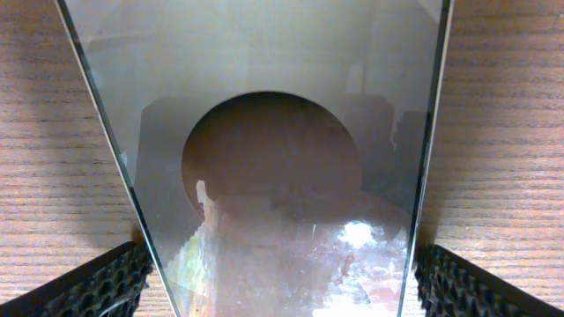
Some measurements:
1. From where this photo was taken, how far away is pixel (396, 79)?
About 2.5 inches.
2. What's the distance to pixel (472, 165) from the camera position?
About 3.2 inches.
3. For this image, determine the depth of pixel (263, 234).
About 3.2 inches.
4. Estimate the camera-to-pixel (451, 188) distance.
About 3.3 inches.
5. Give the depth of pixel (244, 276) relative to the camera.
About 3.5 inches.
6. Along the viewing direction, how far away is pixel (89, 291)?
About 2.8 inches.
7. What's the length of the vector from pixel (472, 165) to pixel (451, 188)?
About 0.3 inches.
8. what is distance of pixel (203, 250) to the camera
About 3.3 inches.
